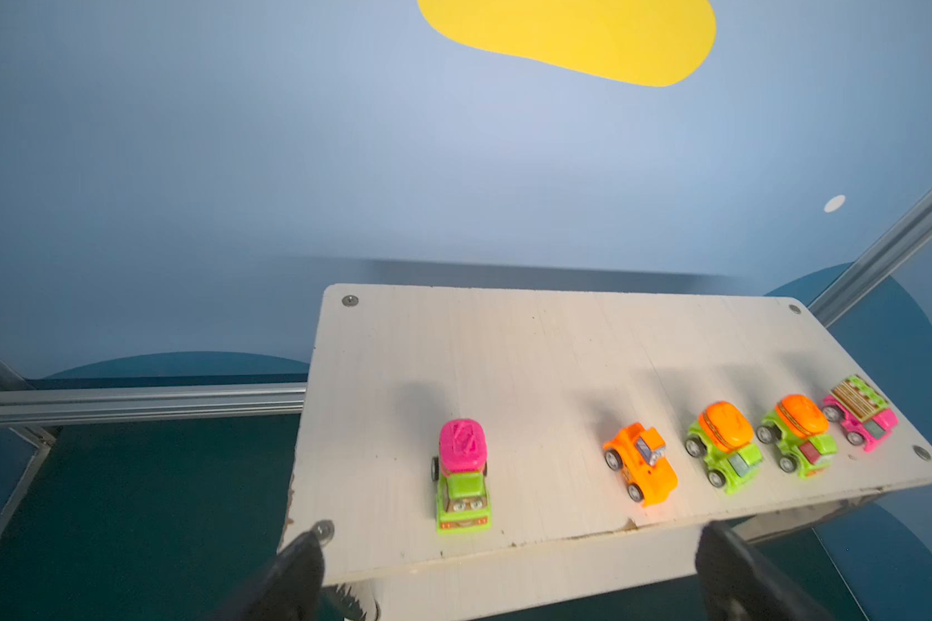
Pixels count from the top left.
Suppose the pink-and-green toy vehicle @ 854,407 and a cup placed at the exact middle of the image trade positions. Which way does the pink-and-green toy vehicle @ 854,407 travel, left or right? Left
After a horizontal flip of the picture, which one should I tell a viewer is the rightmost, the pink-and-green toy vehicle @ 854,407 or the orange vehicle @ 635,448? The orange vehicle
If I draw an arrow from the orange vehicle @ 635,448 to the gripper, does it point right or left? Left
